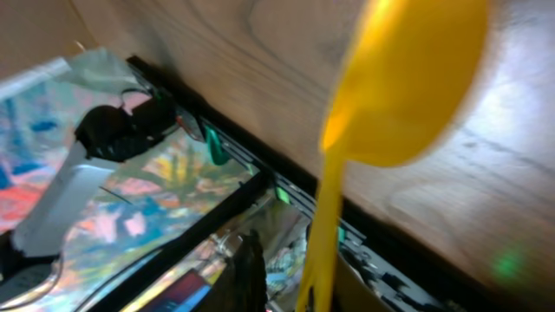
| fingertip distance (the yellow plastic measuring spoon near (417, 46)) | 12 centimetres |
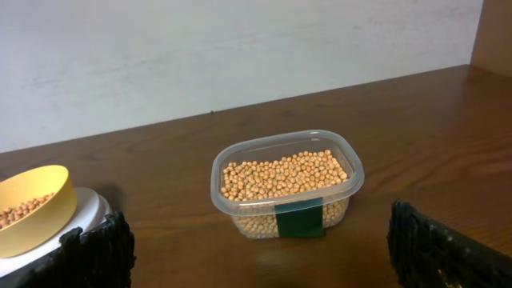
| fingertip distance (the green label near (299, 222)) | 18 centimetres |
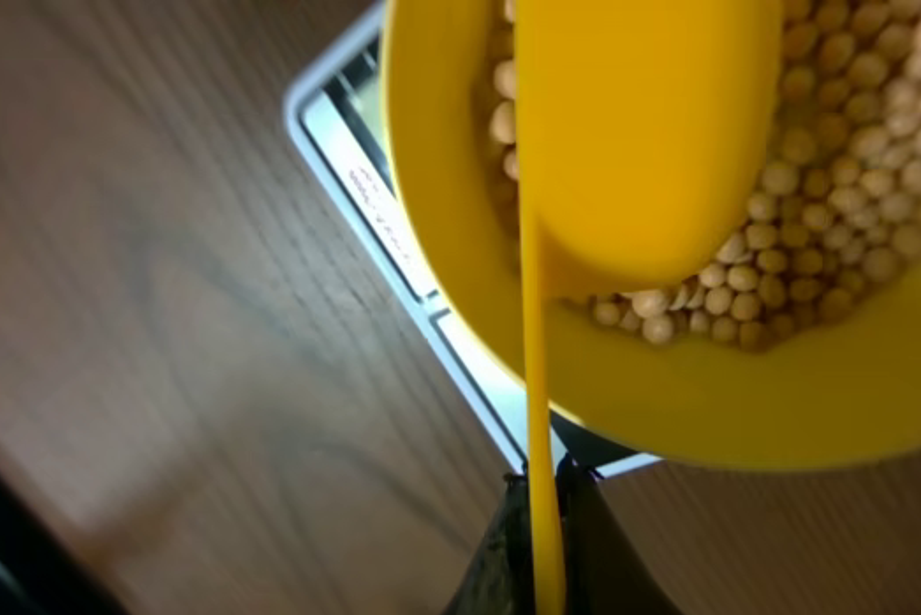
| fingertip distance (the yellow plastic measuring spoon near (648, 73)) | 8 centimetres |
